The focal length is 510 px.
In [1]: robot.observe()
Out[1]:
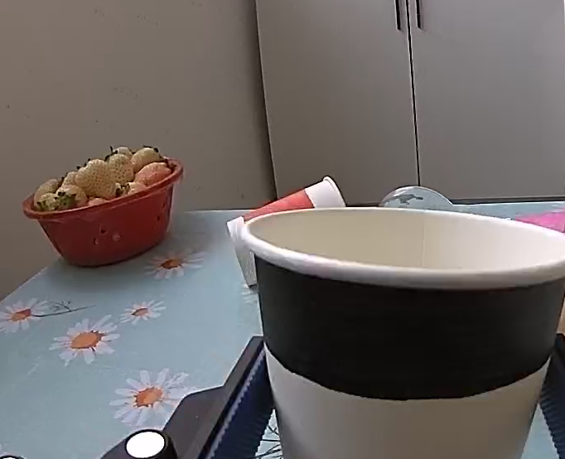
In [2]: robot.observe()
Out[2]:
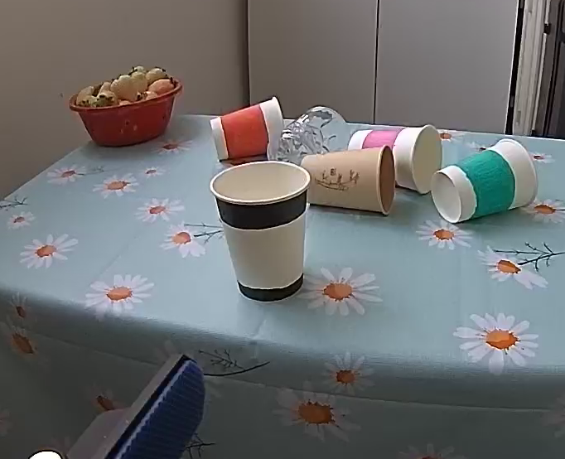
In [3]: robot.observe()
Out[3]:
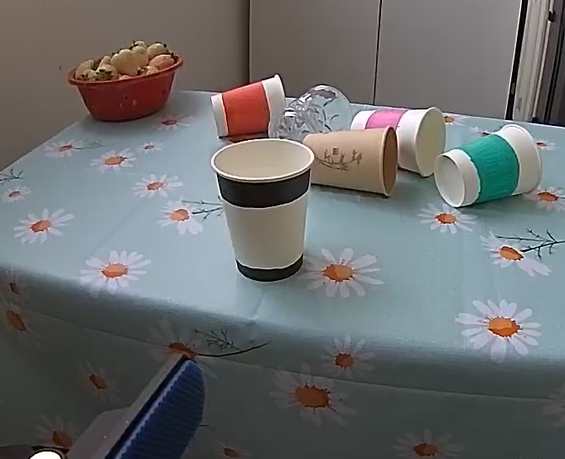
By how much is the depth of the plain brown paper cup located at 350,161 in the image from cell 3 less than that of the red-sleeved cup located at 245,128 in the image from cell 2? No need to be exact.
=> 16 centimetres.
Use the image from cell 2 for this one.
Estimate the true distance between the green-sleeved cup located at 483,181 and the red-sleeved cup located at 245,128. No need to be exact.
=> 31 centimetres.
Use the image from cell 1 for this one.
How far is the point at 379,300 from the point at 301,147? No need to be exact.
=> 171 centimetres.
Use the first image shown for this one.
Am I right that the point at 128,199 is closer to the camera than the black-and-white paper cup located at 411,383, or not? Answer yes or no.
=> No.
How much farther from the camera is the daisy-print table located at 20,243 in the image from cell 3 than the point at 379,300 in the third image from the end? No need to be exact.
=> 38 centimetres.
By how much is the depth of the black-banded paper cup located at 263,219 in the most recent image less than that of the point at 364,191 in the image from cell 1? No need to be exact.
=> 138 centimetres.
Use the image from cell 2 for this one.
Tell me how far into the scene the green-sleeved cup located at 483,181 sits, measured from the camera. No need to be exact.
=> 46 centimetres.
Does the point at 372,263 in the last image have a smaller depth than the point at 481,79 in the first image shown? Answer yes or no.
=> Yes.
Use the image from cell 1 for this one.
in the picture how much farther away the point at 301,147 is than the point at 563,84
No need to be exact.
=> 37 centimetres.
